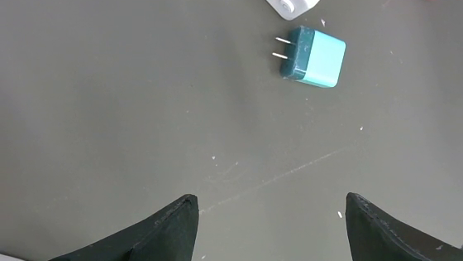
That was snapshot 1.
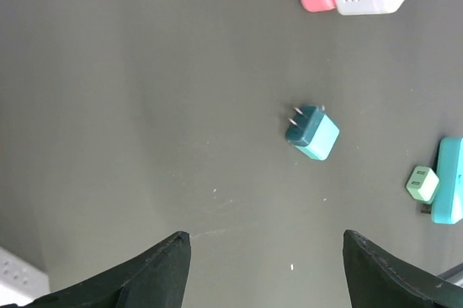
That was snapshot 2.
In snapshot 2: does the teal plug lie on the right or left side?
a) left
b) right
b
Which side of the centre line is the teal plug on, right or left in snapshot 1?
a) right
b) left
a
